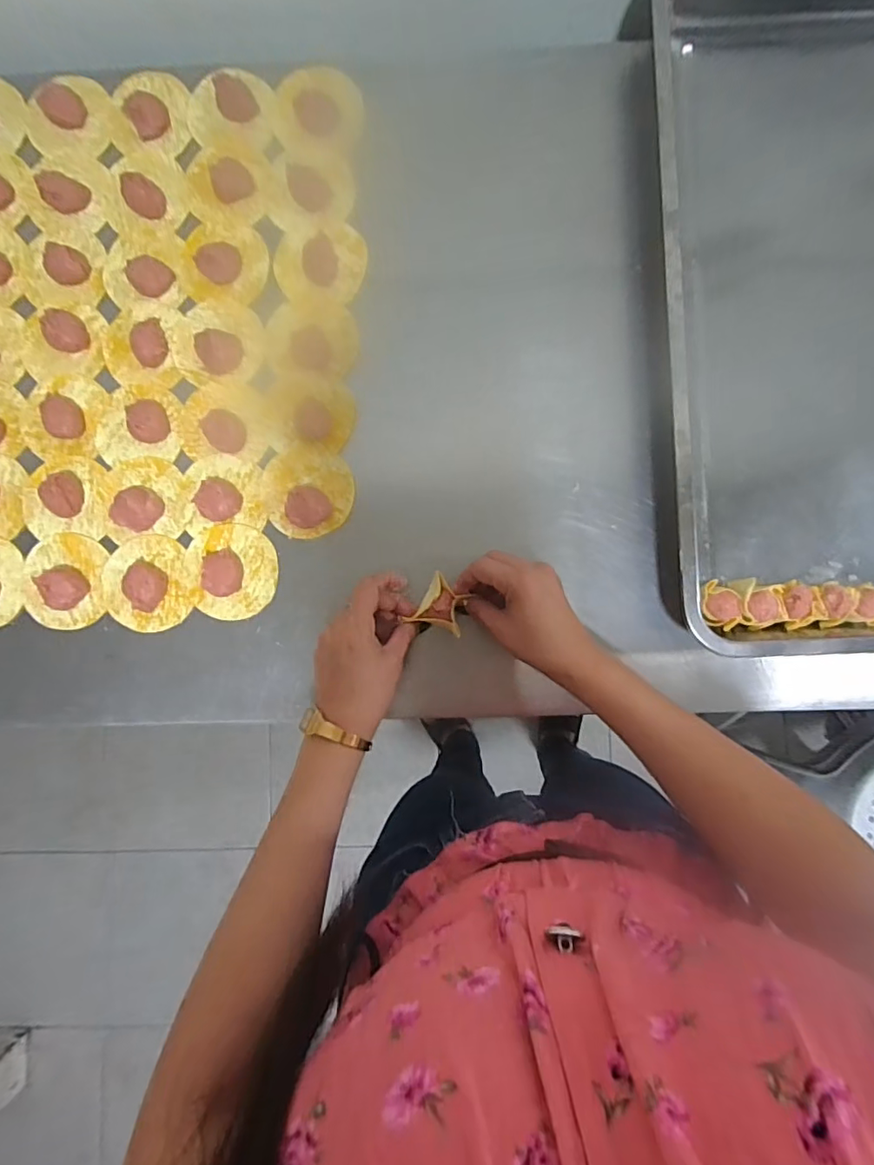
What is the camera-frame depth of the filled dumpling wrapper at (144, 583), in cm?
47.0
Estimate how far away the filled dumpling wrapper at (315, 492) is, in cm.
47.2
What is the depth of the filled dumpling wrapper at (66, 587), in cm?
46.9
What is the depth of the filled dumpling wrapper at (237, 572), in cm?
46.8
